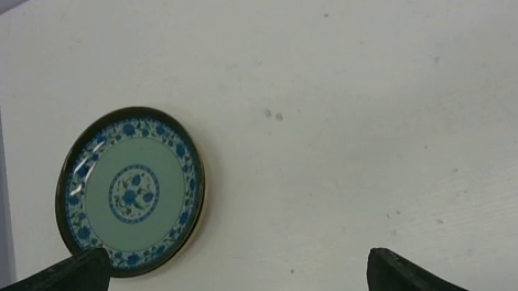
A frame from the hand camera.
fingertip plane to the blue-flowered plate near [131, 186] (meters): 0.185
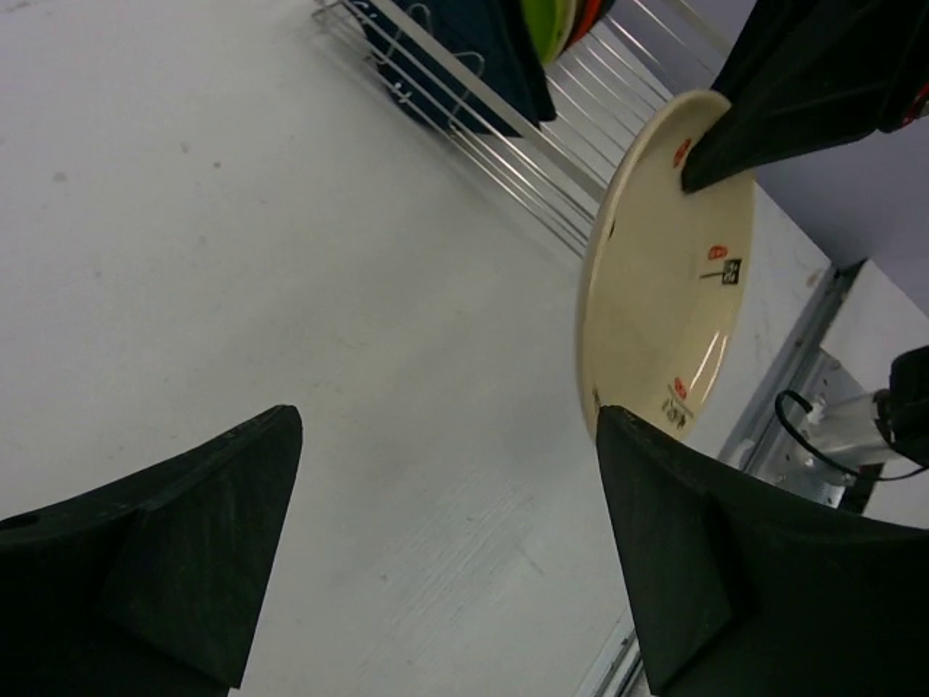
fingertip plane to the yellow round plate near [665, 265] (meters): 0.108
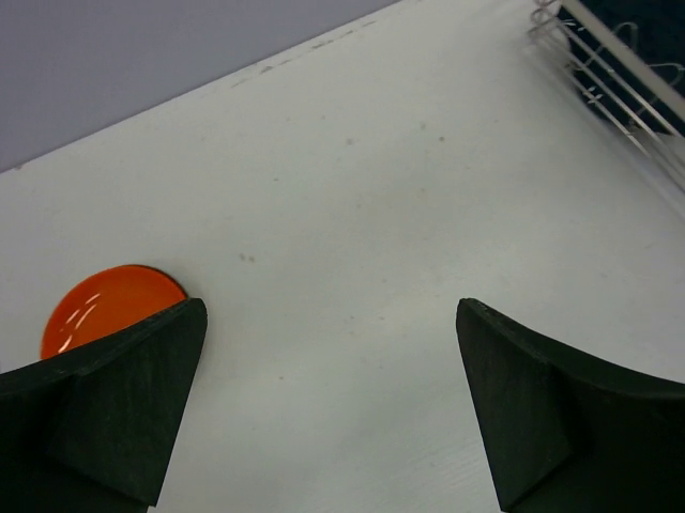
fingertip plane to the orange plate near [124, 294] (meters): 0.173
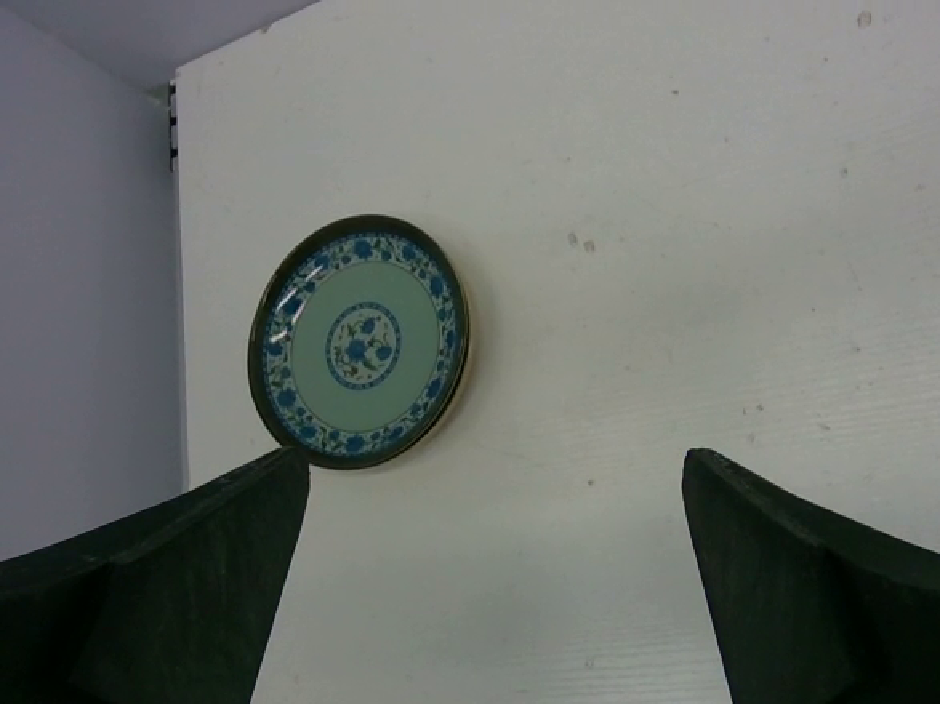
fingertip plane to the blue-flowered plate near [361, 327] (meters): 0.195
